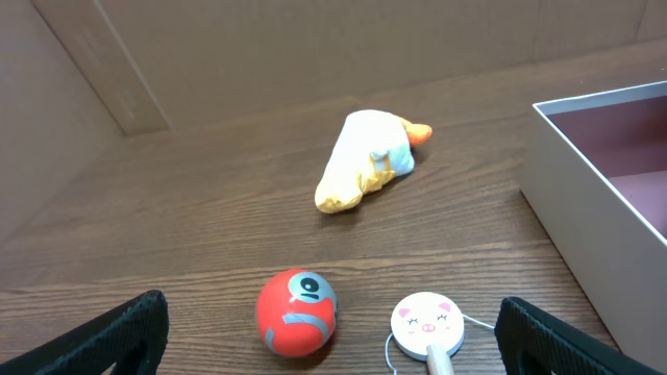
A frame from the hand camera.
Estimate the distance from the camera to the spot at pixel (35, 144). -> 530mm
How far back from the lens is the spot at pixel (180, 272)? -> 346mm
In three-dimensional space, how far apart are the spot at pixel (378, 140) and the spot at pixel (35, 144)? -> 549mm
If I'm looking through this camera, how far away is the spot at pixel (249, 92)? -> 609mm
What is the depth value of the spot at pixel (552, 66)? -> 520mm
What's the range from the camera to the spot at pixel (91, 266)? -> 387mm
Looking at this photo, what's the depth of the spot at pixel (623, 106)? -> 268mm
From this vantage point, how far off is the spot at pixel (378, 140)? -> 348mm
